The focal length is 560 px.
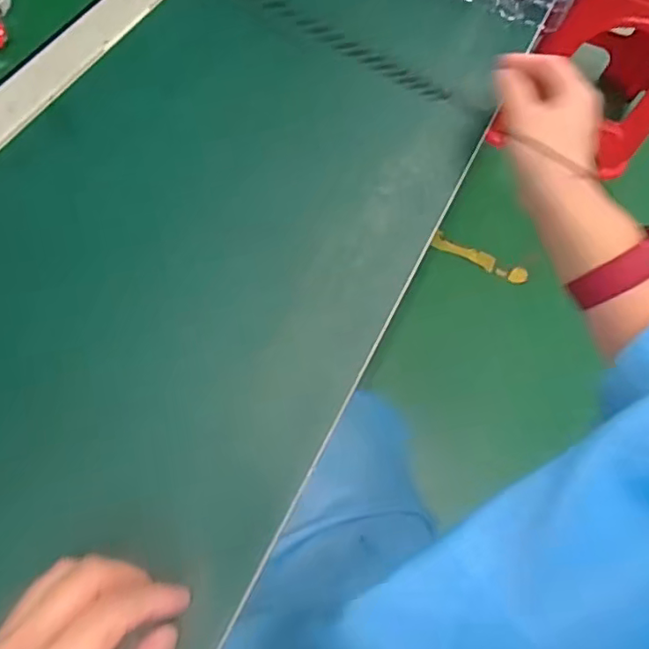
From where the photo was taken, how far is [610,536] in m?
0.32

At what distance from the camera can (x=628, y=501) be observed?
321mm

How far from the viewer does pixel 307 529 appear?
49.4 cm

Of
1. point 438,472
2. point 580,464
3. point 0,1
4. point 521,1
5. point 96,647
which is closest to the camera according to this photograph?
point 96,647

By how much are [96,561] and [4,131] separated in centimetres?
29.6

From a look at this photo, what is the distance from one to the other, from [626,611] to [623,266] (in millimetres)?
187

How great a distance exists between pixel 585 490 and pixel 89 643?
260 millimetres

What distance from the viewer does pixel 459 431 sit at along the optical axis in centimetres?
89.0

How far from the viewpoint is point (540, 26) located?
502 mm

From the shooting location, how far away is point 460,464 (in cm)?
88.1

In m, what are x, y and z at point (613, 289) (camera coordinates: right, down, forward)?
(0.177, -0.026, 0.369)

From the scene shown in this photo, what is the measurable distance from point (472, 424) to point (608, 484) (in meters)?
0.56

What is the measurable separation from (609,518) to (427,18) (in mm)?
445

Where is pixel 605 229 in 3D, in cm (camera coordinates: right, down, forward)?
(17.3, -6.3, 36.4)

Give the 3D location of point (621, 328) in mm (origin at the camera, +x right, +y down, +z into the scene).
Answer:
(179, -2, 367)

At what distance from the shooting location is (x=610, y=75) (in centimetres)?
154.0

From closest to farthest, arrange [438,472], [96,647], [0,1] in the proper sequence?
1. [96,647]
2. [0,1]
3. [438,472]

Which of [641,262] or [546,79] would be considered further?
[546,79]

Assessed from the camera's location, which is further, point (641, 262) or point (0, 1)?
point (0, 1)

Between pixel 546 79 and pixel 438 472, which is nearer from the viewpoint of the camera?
pixel 546 79

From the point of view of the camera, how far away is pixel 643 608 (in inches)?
11.53

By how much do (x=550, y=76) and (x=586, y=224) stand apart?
0.12 metres

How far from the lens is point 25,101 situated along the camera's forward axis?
14.89 inches
